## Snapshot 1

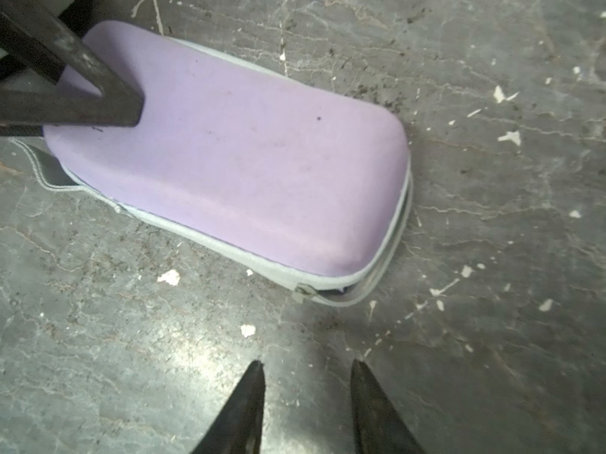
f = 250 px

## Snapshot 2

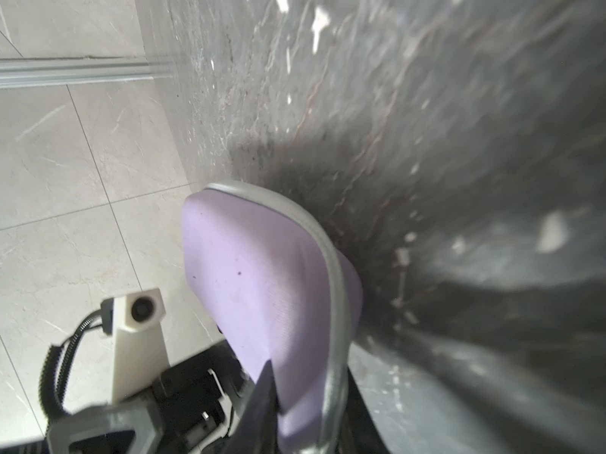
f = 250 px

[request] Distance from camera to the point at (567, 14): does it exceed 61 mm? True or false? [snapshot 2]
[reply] False.
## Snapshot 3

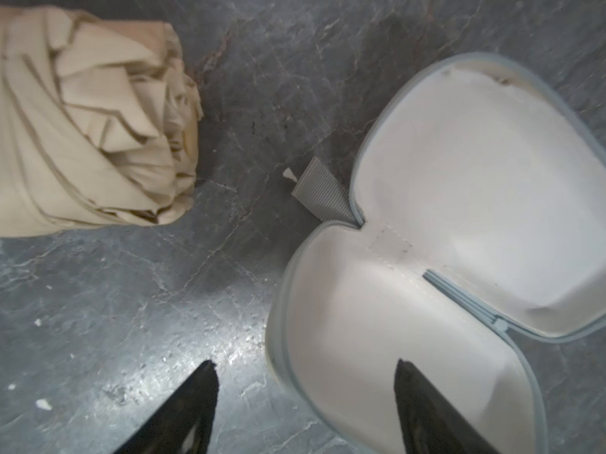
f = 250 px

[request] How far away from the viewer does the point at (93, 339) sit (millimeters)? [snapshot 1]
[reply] 142 mm.
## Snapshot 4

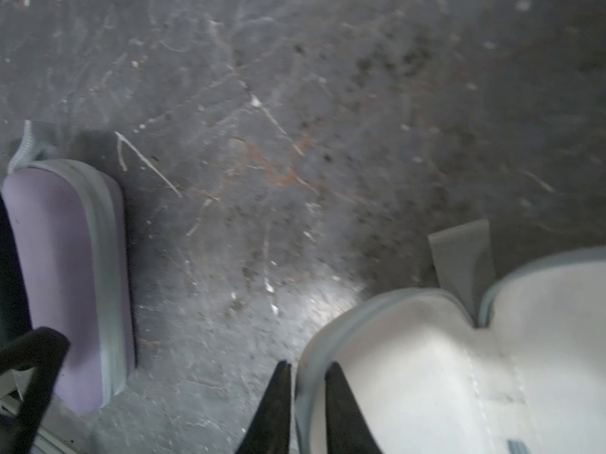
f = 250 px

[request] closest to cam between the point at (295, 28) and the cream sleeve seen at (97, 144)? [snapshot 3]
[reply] The cream sleeve seen at (97, 144).
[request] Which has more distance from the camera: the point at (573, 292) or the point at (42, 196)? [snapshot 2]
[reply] The point at (42, 196).
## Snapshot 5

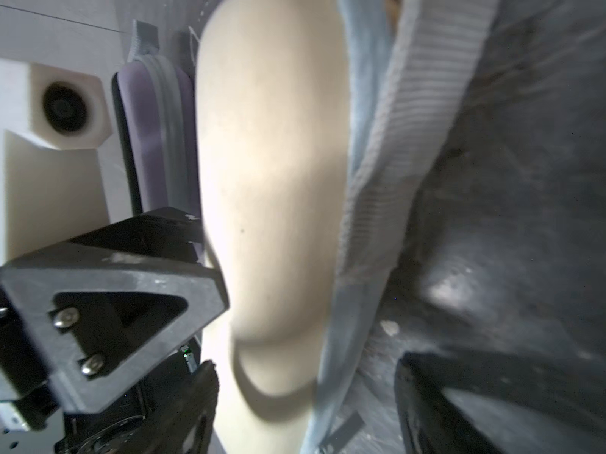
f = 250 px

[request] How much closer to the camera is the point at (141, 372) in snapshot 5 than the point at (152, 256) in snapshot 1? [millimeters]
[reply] 39 mm.
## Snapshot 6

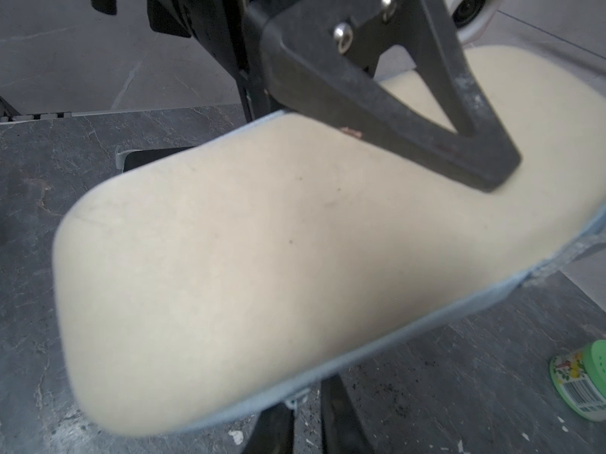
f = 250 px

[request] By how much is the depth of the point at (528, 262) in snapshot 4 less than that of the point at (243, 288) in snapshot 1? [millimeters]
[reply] 41 mm.
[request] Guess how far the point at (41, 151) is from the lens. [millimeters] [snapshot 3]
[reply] 71 mm.
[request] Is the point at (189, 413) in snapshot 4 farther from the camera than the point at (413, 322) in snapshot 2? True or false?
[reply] True.
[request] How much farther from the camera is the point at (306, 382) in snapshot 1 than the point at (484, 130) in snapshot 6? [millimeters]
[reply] 44 mm.
